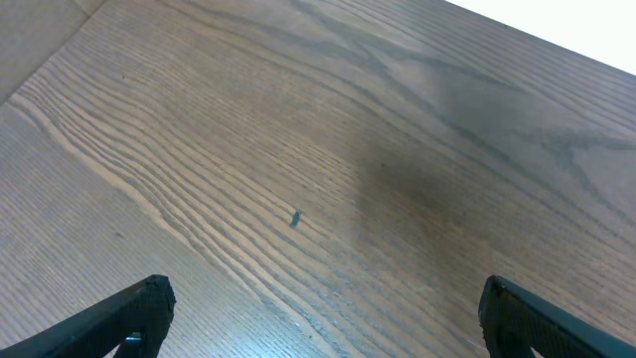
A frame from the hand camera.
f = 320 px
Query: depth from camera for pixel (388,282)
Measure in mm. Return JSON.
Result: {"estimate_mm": 264}
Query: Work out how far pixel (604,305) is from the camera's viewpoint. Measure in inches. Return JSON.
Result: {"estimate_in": 9.6}
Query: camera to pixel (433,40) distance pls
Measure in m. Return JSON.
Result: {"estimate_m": 0.335}
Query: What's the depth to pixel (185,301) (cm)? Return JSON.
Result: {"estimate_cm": 27.5}
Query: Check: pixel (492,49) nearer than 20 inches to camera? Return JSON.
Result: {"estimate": true}
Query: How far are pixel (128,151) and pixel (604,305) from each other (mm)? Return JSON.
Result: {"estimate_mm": 439}
